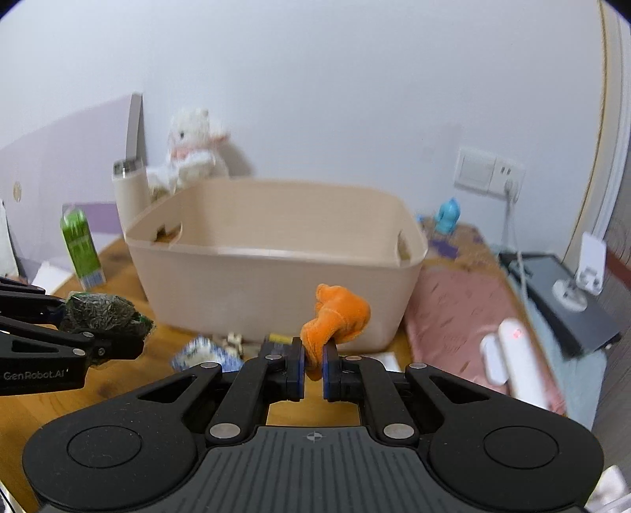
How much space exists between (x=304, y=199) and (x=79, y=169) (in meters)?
0.741

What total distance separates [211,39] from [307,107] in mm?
292

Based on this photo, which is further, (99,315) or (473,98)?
(473,98)

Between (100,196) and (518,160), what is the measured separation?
1.059m

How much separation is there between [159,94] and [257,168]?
1.120ft

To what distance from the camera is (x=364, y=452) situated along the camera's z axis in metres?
0.051

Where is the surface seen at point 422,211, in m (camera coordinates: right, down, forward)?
(0.246, -0.150, 0.630)

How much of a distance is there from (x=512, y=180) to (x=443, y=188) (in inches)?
6.88

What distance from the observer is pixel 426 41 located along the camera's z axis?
0.417 metres

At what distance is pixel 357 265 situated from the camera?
0.720 ft

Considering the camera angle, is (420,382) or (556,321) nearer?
(420,382)

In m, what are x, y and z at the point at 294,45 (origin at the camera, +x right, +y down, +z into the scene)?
(-0.042, -0.482, 0.470)

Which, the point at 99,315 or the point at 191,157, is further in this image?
the point at 191,157

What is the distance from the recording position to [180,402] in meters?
0.065

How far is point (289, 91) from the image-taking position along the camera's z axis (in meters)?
0.533

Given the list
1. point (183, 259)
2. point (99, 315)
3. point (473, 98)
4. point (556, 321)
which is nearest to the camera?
point (99, 315)

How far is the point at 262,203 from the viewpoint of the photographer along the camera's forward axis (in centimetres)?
40.5

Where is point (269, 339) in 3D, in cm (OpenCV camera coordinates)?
(-4.2, 5.7, 26.8)

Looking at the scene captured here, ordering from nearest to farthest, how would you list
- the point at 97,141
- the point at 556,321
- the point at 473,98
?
the point at 556,321
the point at 473,98
the point at 97,141

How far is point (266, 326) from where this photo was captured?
266 mm

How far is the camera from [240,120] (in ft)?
1.915

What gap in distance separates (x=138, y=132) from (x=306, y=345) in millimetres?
808

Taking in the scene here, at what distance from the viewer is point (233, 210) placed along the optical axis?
1.350ft
